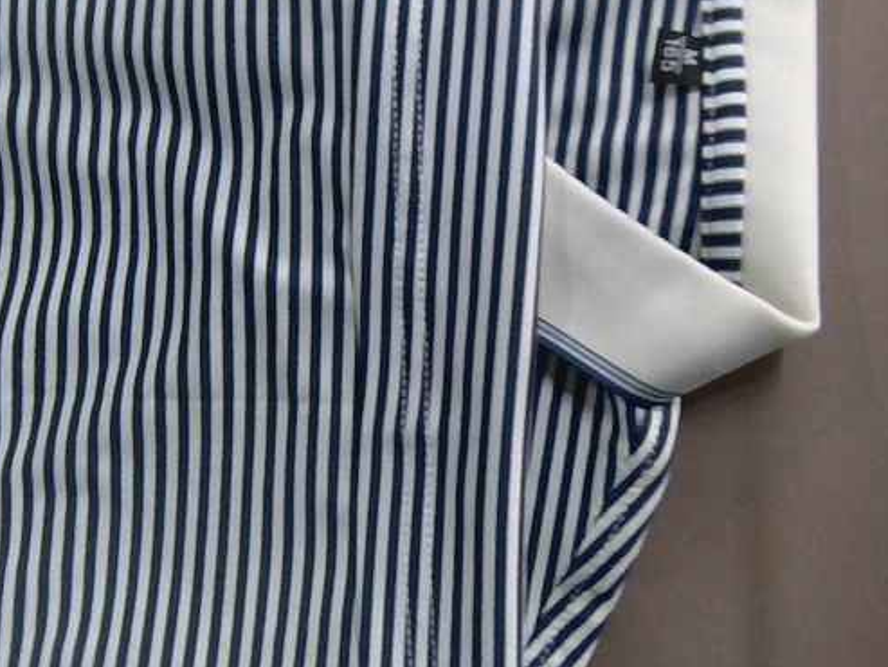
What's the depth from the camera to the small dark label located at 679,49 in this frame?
About 0.222 m
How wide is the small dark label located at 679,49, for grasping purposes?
About 0.012 m
